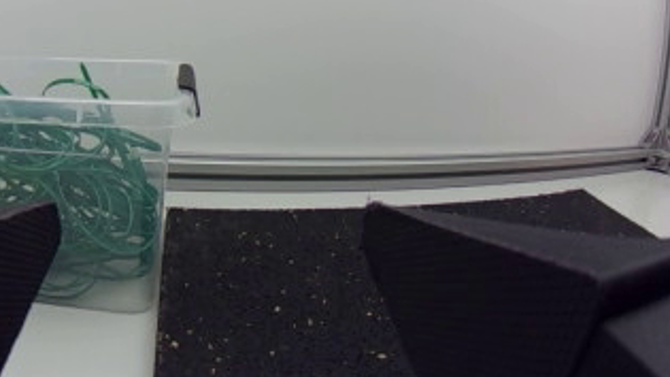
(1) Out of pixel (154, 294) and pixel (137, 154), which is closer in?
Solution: pixel (137, 154)
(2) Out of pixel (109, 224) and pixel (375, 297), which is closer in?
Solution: pixel (109, 224)
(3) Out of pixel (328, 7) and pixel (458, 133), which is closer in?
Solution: pixel (328, 7)
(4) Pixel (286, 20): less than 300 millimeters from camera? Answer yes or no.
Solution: no
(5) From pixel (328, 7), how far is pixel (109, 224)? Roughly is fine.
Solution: 424 millimeters
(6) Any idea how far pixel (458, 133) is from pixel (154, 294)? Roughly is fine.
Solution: 531 millimeters
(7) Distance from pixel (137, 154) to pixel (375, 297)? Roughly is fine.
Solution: 231 millimeters
